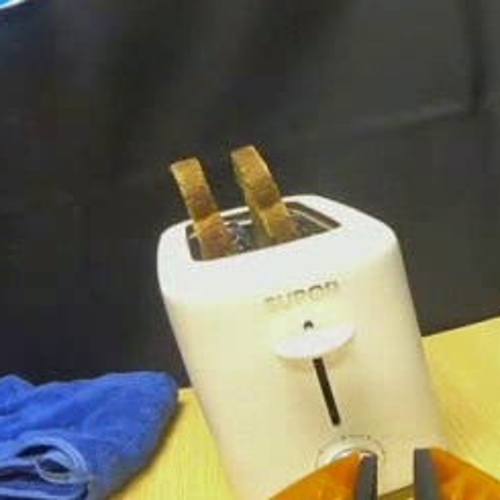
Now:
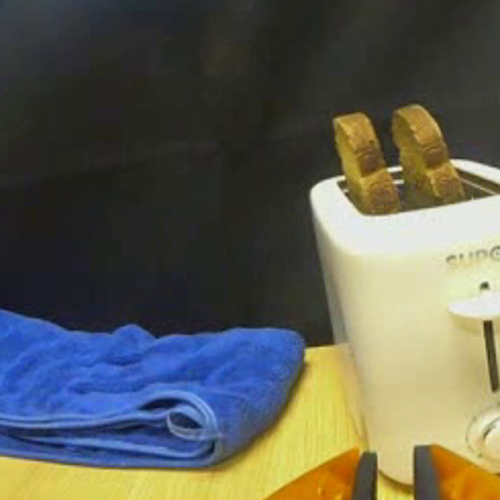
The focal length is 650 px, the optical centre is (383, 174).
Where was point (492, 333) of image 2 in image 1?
[325, 370]
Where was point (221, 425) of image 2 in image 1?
[91, 468]
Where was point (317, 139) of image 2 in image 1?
[165, 185]
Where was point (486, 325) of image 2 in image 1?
[316, 363]
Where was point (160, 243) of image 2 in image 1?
[27, 293]
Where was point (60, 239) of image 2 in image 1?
out of view
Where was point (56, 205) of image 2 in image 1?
out of view
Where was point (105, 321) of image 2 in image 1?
out of view
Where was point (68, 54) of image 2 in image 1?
out of view
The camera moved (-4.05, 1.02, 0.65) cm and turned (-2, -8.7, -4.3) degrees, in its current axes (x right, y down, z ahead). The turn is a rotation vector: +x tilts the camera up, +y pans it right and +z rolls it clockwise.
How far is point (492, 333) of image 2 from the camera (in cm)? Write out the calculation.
Same point in image 1: (325, 370)
Lens distortion: too large to triangulate
Depth ≈ 29.2 cm
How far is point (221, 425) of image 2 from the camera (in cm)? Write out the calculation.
Same point in image 1: (91, 468)
Lens distortion: too large to triangulate
Depth ≈ 33.8 cm
